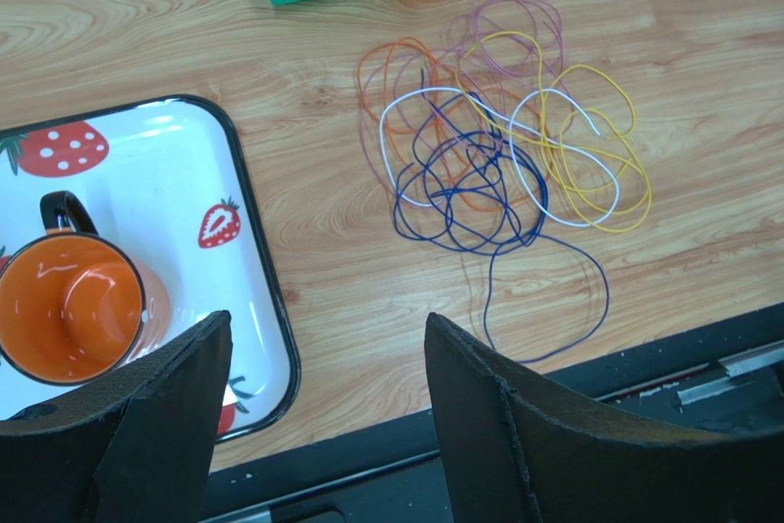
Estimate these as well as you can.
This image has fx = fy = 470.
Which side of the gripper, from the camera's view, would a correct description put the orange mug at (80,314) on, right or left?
left
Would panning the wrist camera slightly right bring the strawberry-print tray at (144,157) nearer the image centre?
no
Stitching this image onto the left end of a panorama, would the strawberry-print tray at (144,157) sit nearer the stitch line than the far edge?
no
